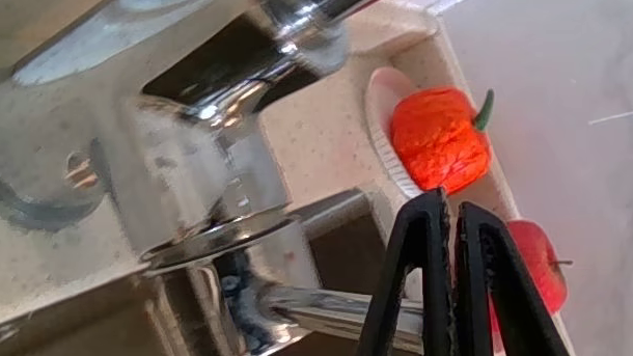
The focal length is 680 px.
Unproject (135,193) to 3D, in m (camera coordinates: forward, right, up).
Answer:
(0.195, -0.050, -0.005)

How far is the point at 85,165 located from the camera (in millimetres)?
212

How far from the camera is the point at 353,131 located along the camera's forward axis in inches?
18.00

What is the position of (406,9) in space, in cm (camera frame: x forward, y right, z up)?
(51.3, 7.0, 12.5)

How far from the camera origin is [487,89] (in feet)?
1.771

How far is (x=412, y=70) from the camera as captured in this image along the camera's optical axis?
0.552 m

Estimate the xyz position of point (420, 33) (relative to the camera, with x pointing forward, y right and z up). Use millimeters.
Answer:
(535, 84, 112)

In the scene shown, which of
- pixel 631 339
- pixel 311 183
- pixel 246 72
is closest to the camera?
pixel 246 72

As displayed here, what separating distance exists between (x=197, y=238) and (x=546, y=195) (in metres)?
0.394

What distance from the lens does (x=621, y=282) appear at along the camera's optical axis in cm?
49.9

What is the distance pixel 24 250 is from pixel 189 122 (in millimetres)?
67

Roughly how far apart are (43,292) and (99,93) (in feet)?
0.210

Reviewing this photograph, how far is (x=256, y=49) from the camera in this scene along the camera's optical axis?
0.606 feet

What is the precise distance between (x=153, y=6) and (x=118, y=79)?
24 mm

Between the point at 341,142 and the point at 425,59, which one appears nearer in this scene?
the point at 341,142

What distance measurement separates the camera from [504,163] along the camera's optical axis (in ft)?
1.761

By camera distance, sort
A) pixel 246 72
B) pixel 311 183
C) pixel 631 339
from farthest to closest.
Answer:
pixel 631 339 > pixel 311 183 > pixel 246 72

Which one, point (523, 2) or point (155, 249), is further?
point (523, 2)

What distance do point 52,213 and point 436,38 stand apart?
0.392 metres

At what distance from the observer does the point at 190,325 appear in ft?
0.652

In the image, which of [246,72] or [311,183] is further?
[311,183]

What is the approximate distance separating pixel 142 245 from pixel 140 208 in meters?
0.011

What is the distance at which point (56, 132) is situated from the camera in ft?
0.686
